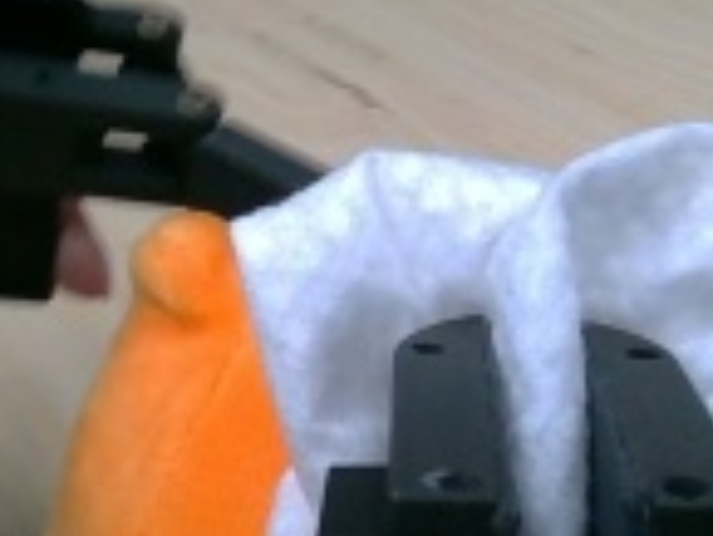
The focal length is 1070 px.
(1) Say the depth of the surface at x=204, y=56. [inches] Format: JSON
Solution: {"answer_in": 17.7}
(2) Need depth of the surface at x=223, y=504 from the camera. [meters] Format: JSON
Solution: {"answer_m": 0.112}
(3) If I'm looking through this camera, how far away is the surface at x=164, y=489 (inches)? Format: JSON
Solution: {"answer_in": 4.4}
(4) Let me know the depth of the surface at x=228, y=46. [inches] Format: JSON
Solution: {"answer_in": 17.9}
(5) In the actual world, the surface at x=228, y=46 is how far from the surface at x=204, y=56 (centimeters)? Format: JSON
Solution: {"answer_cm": 1.2}
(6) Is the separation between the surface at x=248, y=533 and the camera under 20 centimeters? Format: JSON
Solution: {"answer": true}
